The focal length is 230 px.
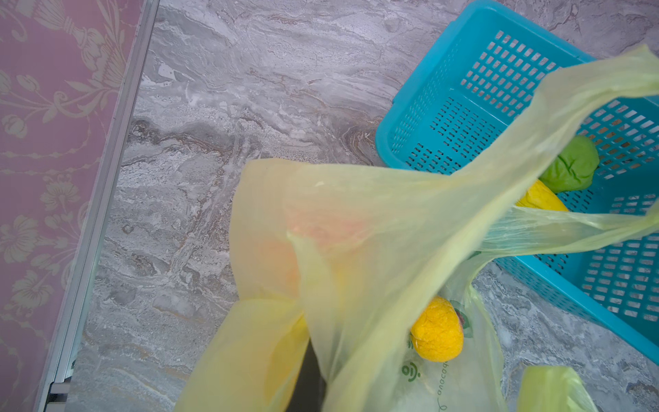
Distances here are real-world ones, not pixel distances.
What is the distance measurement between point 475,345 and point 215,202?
1.200ft

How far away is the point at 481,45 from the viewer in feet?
1.05

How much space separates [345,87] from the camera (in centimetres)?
37.7

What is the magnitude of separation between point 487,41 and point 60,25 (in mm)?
582

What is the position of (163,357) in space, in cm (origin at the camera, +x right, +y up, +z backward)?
(-19.2, -17.2, -27.3)

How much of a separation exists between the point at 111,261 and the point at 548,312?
1.880 feet

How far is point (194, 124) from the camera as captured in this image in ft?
1.15

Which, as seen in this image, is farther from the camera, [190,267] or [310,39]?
[310,39]

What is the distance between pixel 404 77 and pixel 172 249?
425 mm

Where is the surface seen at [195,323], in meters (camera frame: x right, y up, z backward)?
(-0.161, -0.139, -0.283)

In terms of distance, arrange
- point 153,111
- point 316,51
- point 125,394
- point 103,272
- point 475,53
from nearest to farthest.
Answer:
point 125,394 < point 103,272 < point 475,53 < point 153,111 < point 316,51

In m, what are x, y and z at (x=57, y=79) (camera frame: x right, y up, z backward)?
(-0.364, 0.155, -0.313)

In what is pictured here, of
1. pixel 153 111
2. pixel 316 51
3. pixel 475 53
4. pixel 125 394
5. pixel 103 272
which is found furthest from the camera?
pixel 316 51

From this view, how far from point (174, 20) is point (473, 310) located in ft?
2.00

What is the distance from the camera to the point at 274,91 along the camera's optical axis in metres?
0.37

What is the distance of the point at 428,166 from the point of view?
346mm

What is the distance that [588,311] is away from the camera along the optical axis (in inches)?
8.39

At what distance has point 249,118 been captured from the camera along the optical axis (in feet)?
1.17

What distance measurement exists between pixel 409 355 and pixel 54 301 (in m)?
0.47

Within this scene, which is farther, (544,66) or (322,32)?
(322,32)

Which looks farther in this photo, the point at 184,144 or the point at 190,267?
the point at 184,144

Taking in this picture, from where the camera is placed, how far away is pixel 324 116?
36.2 cm

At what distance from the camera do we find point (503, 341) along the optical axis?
0.29 metres
